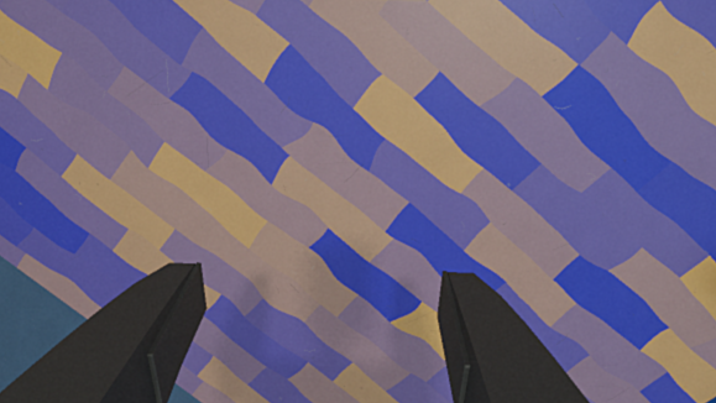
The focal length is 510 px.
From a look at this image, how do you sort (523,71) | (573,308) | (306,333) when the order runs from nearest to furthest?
(523,71) → (573,308) → (306,333)

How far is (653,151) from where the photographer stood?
0.28 meters

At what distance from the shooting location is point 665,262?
297 millimetres

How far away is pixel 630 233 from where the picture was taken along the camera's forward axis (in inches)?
11.53

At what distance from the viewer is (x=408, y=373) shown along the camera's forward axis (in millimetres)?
350

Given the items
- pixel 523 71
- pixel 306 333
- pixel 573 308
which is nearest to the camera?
pixel 523 71

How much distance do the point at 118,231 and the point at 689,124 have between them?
349mm

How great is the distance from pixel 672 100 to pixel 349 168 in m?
0.18

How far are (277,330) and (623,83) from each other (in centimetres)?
26.1

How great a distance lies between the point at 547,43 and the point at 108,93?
0.25 metres

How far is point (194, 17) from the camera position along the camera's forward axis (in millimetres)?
281

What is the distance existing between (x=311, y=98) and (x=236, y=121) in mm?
48

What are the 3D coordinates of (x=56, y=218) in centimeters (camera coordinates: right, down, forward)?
(-20.5, 1.1, 34.2)

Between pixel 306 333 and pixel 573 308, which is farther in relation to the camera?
pixel 306 333

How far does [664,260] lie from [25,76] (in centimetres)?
39.8

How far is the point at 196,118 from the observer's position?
0.993 ft

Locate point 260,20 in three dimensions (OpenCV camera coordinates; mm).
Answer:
(-54, -100, 277)

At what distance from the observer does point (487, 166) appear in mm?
290

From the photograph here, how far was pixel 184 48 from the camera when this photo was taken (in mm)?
288

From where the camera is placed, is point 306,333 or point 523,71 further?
point 306,333

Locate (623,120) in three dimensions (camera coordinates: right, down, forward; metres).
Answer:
(0.142, -0.043, 0.271)

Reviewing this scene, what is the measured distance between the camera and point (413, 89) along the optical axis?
279 mm
